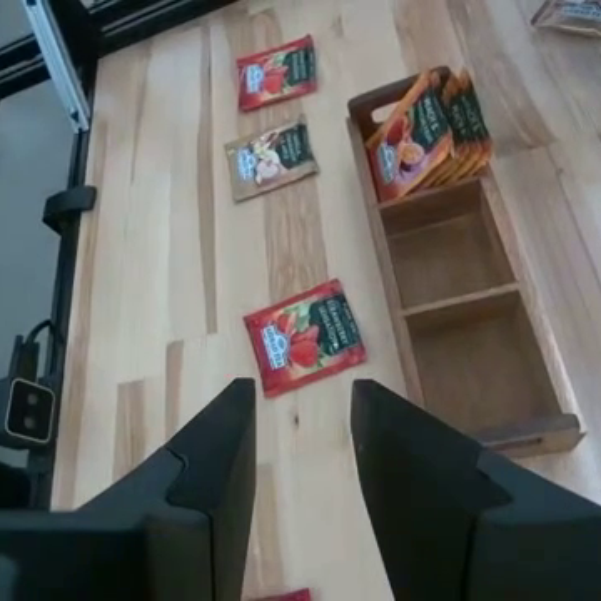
width of the red sachet seen at (304, 331) (centimetres):
7
more remote of the wooden tray seen at (481, 364) and the red sachet seen at (304, 331):
red sachet
est. distance the red sachet seen at (304, 331) to the wooden tray seen at (481, 364) (centimetres):
12
